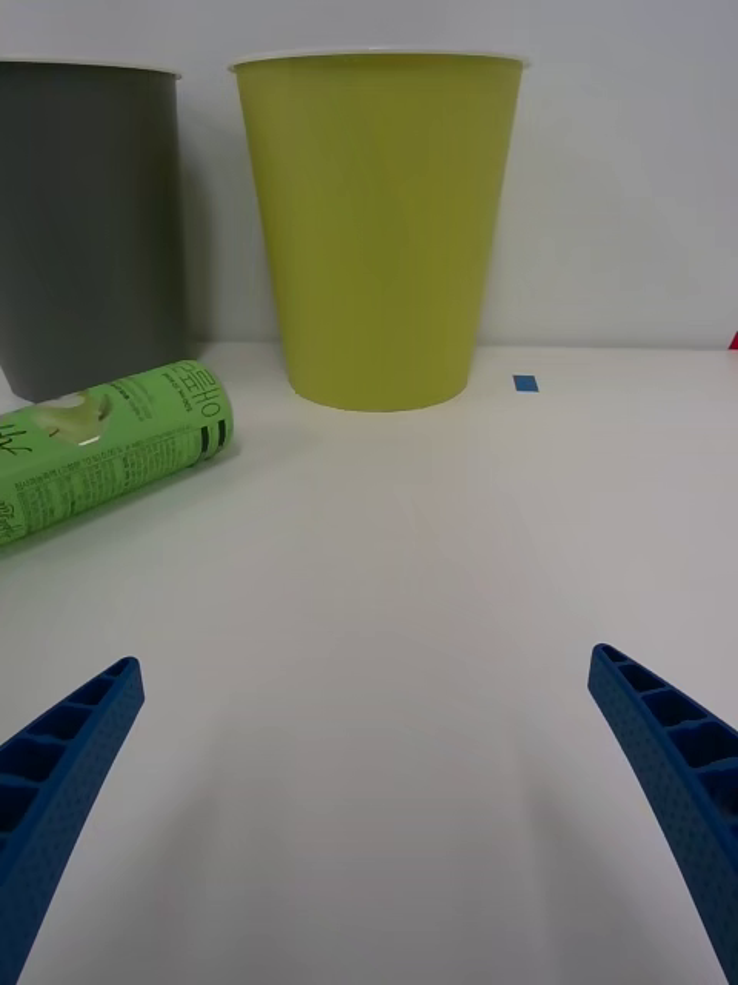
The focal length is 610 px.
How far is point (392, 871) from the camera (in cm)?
18.1
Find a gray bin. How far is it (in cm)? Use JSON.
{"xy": [93, 231], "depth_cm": 42.3}
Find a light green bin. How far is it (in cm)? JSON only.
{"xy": [377, 231], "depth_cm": 39.4}
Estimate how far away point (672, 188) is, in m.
0.53
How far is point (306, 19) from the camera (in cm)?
47.9
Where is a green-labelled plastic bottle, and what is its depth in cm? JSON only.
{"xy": [106, 447], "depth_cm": 32.5}
